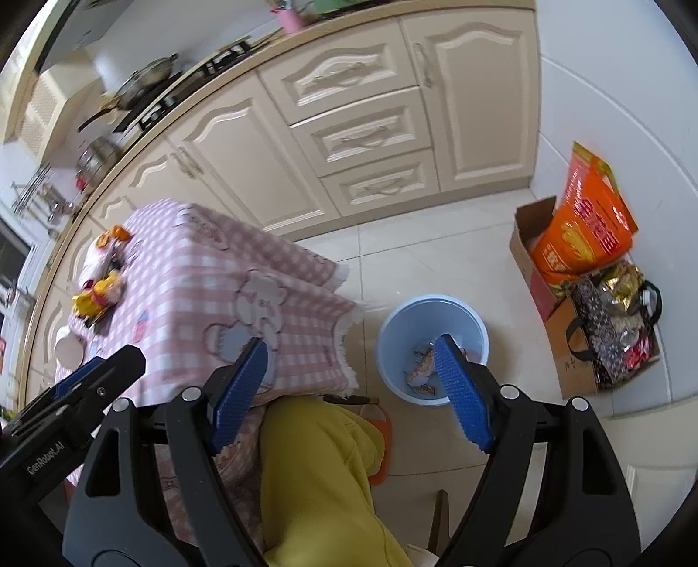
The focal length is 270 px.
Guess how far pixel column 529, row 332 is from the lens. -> About 681 mm.
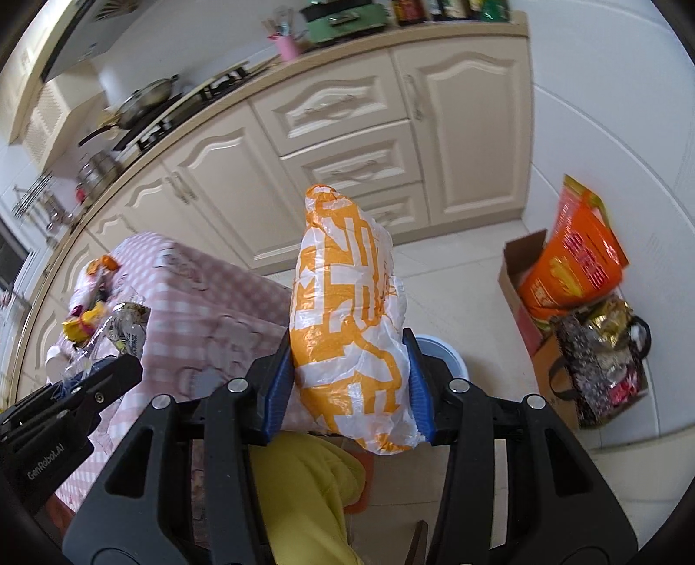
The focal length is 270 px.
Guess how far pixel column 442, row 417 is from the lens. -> About 66 mm.
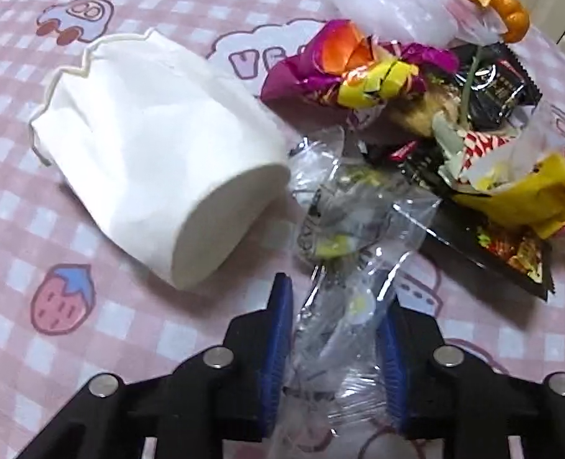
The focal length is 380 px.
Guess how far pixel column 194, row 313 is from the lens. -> About 127 mm.
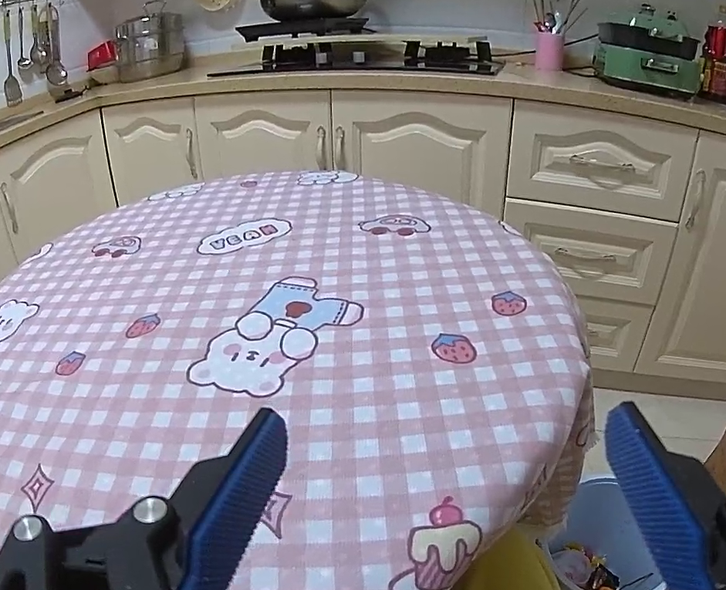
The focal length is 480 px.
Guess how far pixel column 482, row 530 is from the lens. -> About 193 mm.
